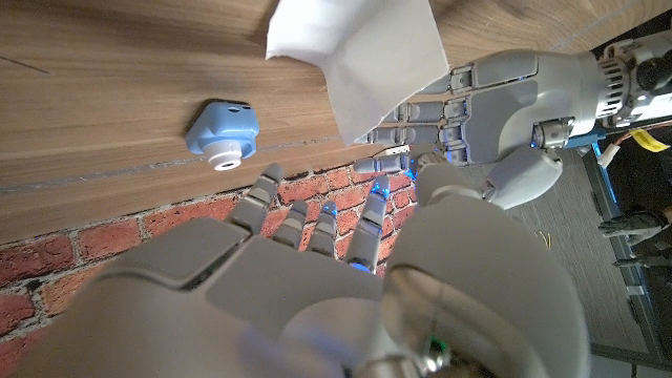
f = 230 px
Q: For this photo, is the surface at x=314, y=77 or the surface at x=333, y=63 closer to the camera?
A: The surface at x=333, y=63.
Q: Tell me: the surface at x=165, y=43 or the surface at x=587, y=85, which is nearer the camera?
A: Closer: the surface at x=165, y=43
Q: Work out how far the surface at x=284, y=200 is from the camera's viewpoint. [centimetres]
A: The camera is 67.6 cm from the surface at x=284, y=200.
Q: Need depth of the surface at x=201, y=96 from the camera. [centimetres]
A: I'd estimate 20.6 cm.
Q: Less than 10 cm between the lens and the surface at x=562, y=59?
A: No.
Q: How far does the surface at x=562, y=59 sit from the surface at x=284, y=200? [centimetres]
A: The distance is about 60.5 cm.
